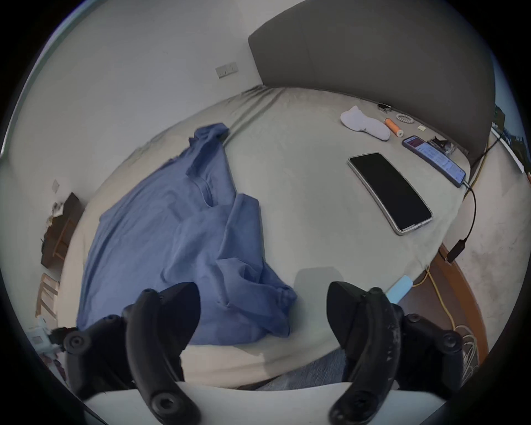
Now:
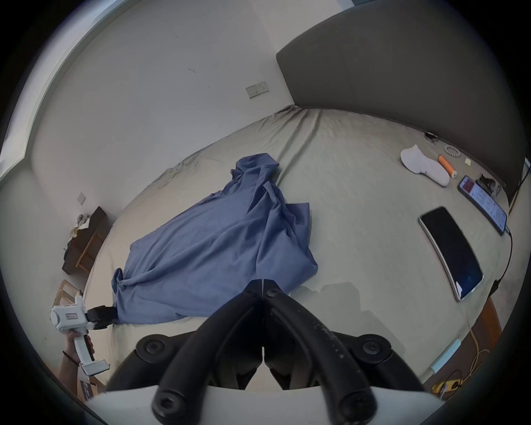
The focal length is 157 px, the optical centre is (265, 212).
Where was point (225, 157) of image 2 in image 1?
[189, 131]
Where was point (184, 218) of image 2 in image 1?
[145, 183]
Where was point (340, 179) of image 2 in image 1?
[279, 136]
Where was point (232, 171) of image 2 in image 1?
[190, 139]
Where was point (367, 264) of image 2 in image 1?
[287, 194]
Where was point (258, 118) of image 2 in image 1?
[226, 97]
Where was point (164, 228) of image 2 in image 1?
[128, 195]
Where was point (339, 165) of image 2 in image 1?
[282, 127]
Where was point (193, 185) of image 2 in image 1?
[157, 157]
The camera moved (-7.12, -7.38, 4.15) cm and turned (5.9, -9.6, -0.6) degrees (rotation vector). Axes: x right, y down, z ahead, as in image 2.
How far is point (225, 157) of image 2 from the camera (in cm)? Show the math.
In image 1: (189, 131)
Lens distortion: too large to triangulate
Depth by eye ≈ 73.3 cm
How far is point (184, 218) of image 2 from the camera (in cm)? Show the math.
In image 1: (145, 183)
Lens distortion: too large to triangulate
Depth by eye ≈ 45.6 cm
